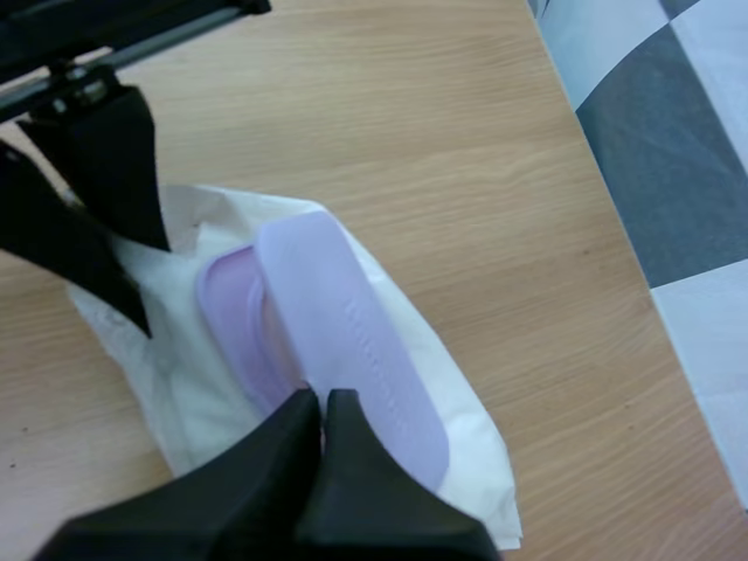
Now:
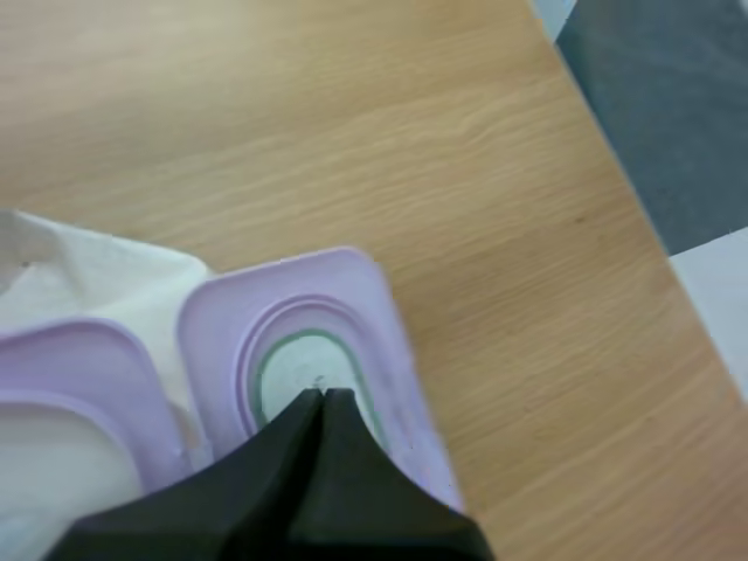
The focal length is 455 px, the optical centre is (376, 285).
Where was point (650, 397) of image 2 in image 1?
[629, 391]
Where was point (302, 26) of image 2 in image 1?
[394, 82]
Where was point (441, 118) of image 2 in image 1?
[490, 163]
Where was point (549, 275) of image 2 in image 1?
[562, 290]
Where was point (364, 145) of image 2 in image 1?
[434, 177]
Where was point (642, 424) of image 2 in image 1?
[621, 410]
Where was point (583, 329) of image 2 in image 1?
[584, 334]
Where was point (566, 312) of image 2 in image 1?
[572, 320]
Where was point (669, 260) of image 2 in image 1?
[650, 291]
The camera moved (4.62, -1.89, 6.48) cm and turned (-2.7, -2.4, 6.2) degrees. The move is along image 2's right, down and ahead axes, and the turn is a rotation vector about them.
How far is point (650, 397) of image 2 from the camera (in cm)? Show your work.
Same point in image 1: (629, 391)
Lens distortion: small
With the camera's turn undone = (629, 391) rotated by (2.7, 2.4, -6.2) degrees = (661, 342)
Parallax in y = 342 - 397 = -55 px
Pixels from centre = 342 - 285 = 57 px
Depth = (focal length × move down - pixels from centre × move ahead) / parallax = (455 × (-1.89) - 57 × 6.48) / (-55) = (-859.95 - 369.36) / (-55) = -1229.31 / (-55) = 22.4 cm
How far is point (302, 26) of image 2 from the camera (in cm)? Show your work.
Same point in image 1: (394, 82)
Lens distortion: small
With the camera's turn undone = (394, 82) rotated by (2.7, 2.4, -6.2) degrees = (390, 54)
Parallax in x = 390 - 302 = 88 px
Pixels from centre = 390 - 376 = 14 px
Depth = (focal length × move right - pixels from centre × move ahead) / parallax = (455 × 4.62 - 14 × 6.48) / 88 = (2102.1 - 90.72) / 88 = 2011.38 / 88 = 22.9 cm
